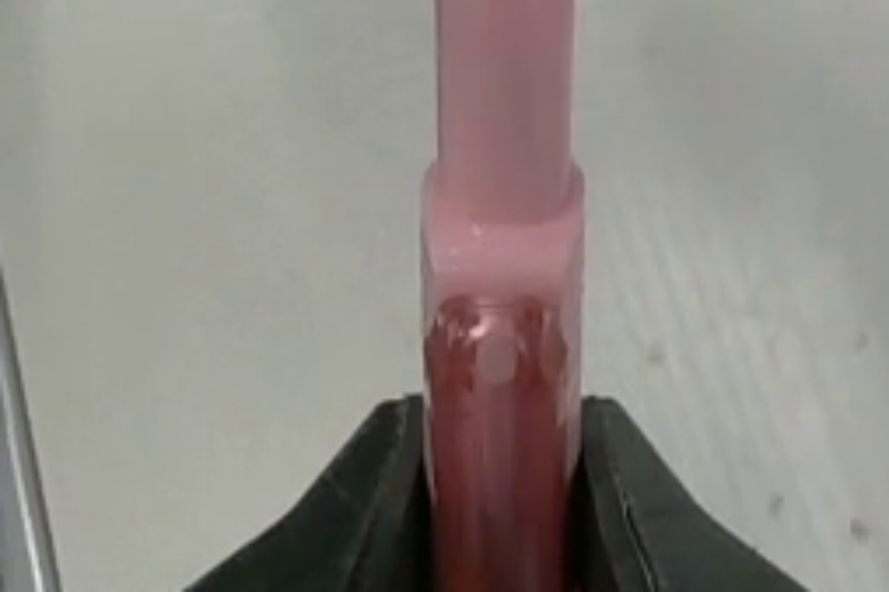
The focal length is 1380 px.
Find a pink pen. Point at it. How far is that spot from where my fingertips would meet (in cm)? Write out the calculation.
Where the fingertips would meet: at (501, 356), depth ≈ 14.9 cm
Pink pen: at (505, 183), depth ≈ 10.5 cm
Ahead = object depth - fingertip depth = 10.5 - 14.9 = -4.4 cm
Right of the fingertips ≈ 0.1 cm
Down from the fingertips ≈ -1.8 cm
Total distance = √(ahead² + right² + down²) = √((-4.4)² + 0.1² + (-1.8)²) = 4.8 cm
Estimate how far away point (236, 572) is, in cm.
9.2
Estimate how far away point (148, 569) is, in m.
0.320
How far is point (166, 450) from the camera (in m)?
0.325
